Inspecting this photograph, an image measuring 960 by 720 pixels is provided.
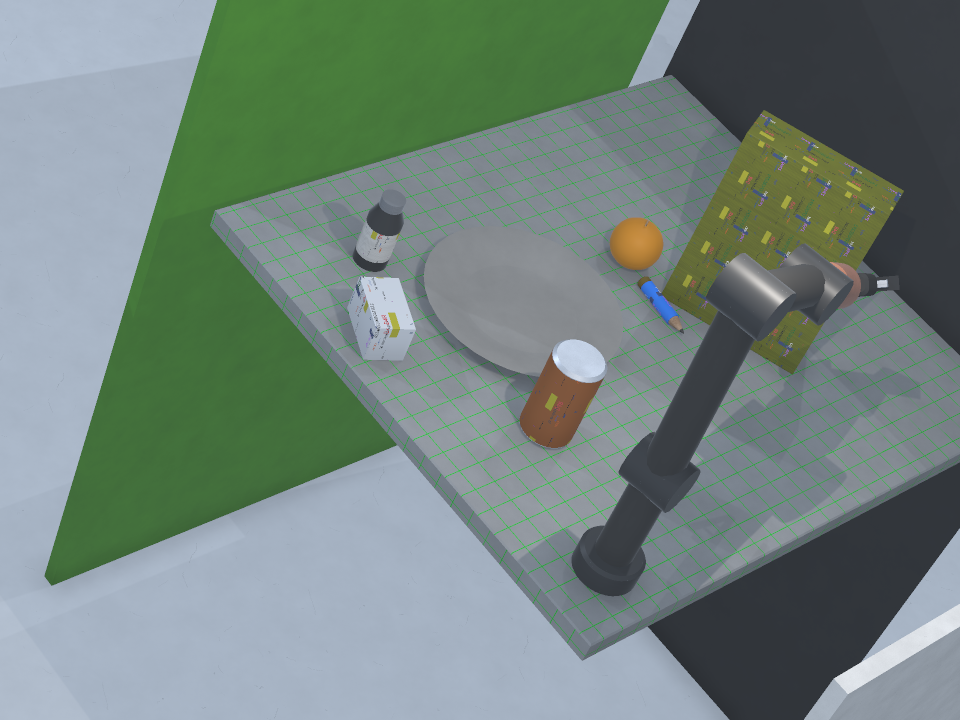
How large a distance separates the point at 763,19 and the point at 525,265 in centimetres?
54.0

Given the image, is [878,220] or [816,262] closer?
[816,262]

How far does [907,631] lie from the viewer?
372.0cm

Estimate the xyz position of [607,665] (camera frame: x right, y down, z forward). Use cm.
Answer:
(20.0, 47.8, 345.3)

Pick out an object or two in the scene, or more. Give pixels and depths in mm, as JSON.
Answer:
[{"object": "bottle", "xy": [380, 232], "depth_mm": 2615}, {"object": "plate", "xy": [519, 297], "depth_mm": 2708}]

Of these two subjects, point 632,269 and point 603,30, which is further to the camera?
point 603,30

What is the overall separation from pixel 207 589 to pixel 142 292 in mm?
656

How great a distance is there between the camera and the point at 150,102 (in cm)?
403.6

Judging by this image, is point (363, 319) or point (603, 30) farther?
point (603, 30)

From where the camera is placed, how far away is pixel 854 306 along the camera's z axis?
9.577 ft

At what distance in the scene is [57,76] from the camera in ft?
13.132

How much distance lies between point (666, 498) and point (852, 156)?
0.837 metres

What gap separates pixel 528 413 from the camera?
99.69 inches

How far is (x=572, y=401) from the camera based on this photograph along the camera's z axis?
8.161ft

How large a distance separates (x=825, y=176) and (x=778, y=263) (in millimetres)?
142

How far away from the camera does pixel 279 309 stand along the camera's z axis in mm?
3063

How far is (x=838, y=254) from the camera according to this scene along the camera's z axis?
265.3 cm

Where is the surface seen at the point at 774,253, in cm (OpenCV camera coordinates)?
(36.0, -13.0, 269.2)
